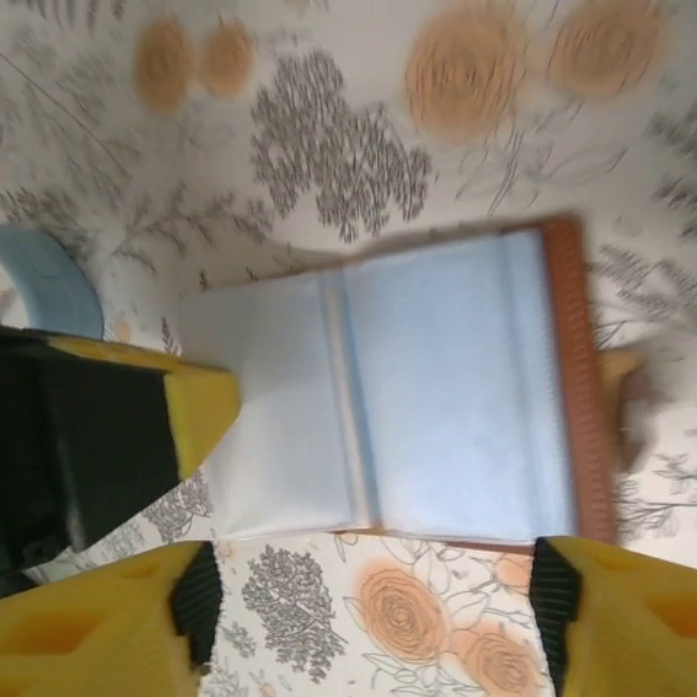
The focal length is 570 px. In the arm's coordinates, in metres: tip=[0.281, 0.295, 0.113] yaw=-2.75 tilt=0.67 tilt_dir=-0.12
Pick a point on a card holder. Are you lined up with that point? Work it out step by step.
Card holder: at (439, 394)
Spot straight below the gripper: (548, 433)
Offset right in the picture ≈ -0.035 m
Offset up in the picture ≈ 0.008 m
Picture right, in the arm's axes = (cos(yaw), sin(yaw)) = (cos(-2.75), sin(-2.75)) = (-0.924, -0.382)
Picture up, in the arm's axes = (-sin(yaw), cos(yaw)) = (0.382, -0.924)
Move = offset right × picture right + offset up × picture up = -0.035 × (-0.924, -0.382) + 0.008 × (0.382, -0.924) = (0.035, 0.006) m
Target = tip + move = (0.281, 0.295) + (0.035, 0.006) = (0.316, 0.301) m
Length of the move = √(0.035² + 0.006²) = 0.036 m
Lined up (within 0.02 m)? 0.036 ≥ 0.02, so no
